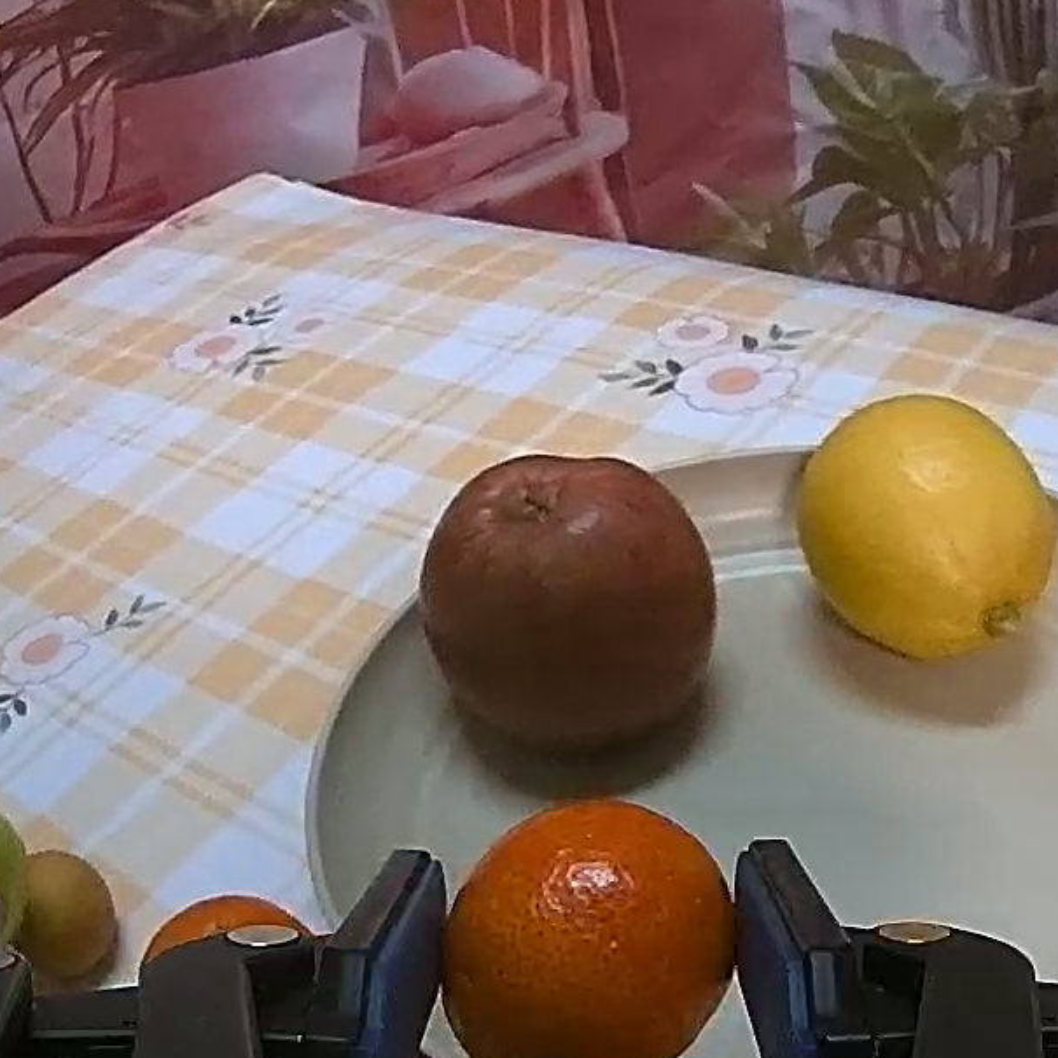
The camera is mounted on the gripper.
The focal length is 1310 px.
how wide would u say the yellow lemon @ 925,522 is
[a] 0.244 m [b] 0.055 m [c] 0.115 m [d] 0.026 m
[b]
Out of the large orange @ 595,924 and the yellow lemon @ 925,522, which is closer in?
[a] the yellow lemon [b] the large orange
[b]
